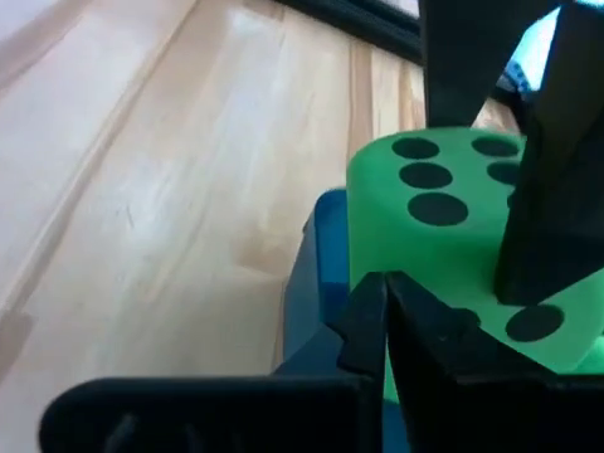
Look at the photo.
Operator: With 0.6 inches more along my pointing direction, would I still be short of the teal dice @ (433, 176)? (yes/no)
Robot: Yes
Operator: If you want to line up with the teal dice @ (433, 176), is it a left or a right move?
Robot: right
